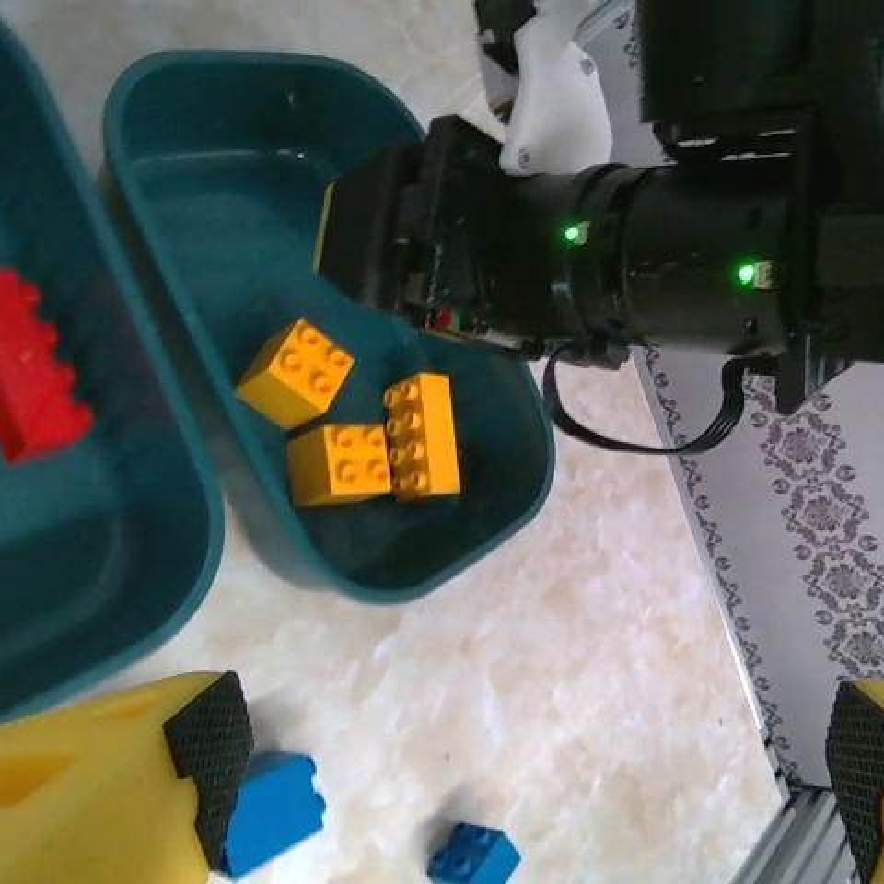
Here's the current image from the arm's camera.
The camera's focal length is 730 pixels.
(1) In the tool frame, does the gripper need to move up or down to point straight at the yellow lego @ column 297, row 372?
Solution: down
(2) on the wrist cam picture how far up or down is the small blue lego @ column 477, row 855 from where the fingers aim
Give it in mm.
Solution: down 256 mm
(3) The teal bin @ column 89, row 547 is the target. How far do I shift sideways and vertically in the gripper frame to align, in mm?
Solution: left 176 mm, down 87 mm
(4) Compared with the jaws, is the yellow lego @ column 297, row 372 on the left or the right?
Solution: left
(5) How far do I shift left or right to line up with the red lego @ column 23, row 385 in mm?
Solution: left 181 mm
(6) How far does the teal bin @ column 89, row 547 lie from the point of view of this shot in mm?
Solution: roughly 281 mm
